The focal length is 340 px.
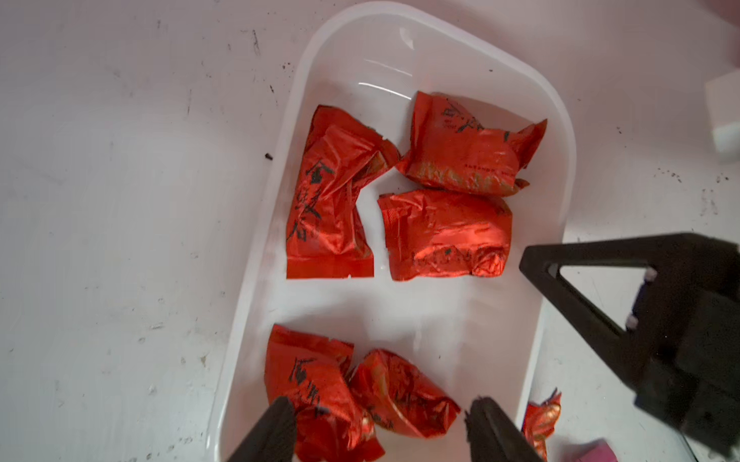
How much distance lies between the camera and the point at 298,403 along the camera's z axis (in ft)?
0.628

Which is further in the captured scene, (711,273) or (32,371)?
(32,371)

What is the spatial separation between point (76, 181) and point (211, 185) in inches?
3.05

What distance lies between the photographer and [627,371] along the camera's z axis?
0.141m

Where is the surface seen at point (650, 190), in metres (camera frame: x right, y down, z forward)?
(0.231, -0.031, 0.271)

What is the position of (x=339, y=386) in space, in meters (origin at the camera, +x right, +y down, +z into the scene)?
(-0.016, 0.080, 0.189)

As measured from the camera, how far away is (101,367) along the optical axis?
21.8 cm

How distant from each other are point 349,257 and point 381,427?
10.5 centimetres

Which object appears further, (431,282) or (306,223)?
(431,282)

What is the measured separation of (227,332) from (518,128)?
0.733 feet

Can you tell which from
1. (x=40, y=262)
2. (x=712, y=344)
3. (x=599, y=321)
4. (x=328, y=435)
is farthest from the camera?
(x=40, y=262)

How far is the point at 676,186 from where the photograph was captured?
0.274 metres

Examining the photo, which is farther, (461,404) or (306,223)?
(461,404)

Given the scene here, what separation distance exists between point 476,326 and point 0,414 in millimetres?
300

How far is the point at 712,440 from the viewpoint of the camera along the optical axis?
0.358 feet

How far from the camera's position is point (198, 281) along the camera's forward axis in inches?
8.82

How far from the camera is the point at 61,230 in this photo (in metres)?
0.213

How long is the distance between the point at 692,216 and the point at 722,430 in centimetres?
24.2

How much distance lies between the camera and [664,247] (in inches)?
5.53

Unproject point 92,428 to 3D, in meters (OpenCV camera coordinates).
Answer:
(-0.172, 0.115, 0.218)

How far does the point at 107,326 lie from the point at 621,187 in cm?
37.9

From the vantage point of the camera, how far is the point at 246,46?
0.225 meters

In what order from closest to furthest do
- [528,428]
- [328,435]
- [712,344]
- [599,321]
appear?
[712,344], [599,321], [328,435], [528,428]
